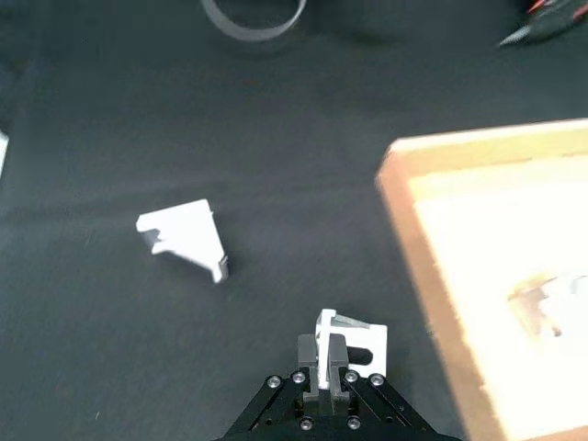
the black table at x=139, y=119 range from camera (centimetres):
28.1
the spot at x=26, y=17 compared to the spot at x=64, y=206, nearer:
spot at x=64, y=206
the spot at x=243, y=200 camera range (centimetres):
25.7
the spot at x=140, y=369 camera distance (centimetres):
20.3
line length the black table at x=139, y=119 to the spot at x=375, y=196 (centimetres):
19.1
